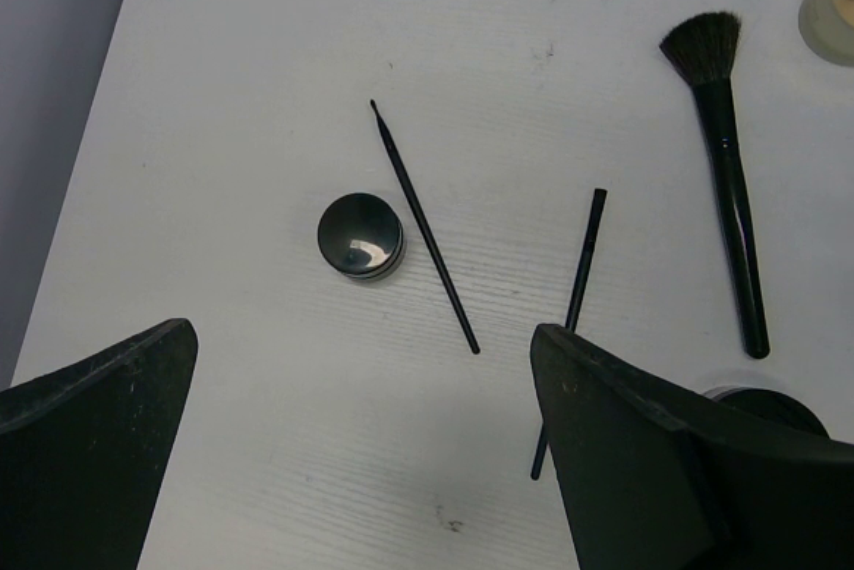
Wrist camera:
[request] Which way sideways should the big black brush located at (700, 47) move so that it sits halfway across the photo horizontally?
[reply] left
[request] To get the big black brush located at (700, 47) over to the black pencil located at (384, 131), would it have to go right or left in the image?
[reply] left
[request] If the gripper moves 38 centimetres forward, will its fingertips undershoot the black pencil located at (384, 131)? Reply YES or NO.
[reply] NO
